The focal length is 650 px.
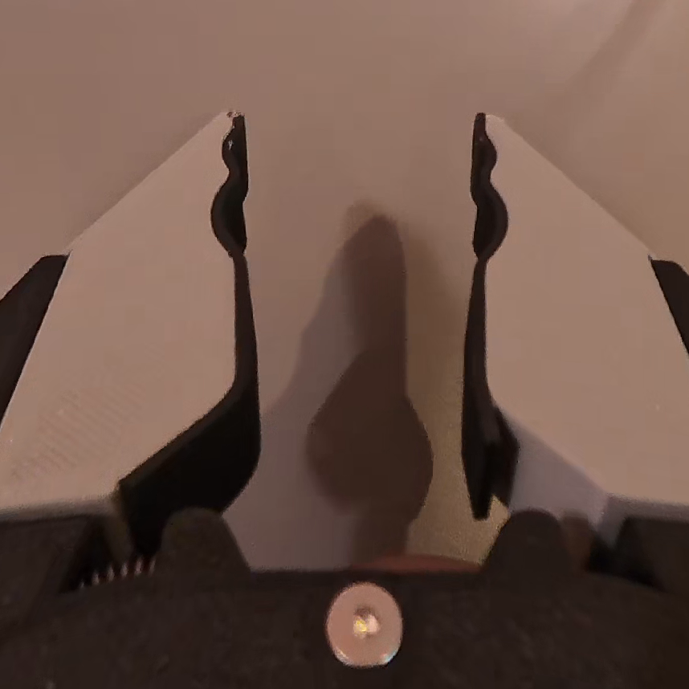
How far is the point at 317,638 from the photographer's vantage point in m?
0.056

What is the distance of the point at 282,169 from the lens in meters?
0.190

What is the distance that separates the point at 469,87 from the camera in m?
0.200

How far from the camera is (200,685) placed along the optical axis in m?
0.054

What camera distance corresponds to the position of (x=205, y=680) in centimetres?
5.5

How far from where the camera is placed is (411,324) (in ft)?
0.585
